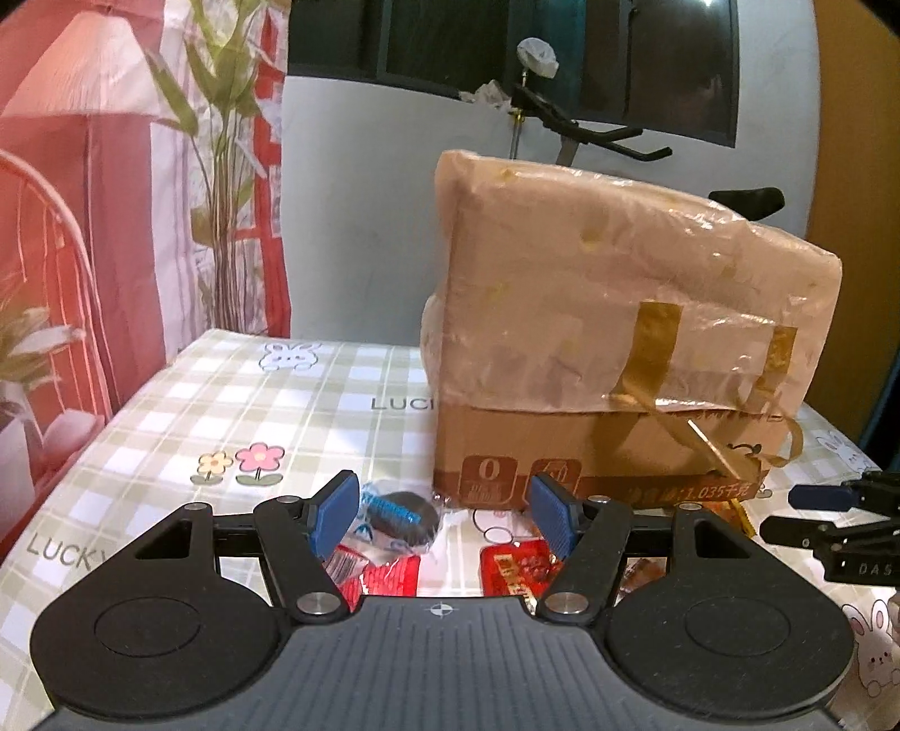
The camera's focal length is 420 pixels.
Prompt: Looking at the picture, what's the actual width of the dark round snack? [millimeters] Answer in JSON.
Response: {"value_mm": 43}

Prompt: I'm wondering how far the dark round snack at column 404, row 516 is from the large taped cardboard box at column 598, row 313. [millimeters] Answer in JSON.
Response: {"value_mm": 154}

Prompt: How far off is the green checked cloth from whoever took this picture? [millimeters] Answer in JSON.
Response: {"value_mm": 357}

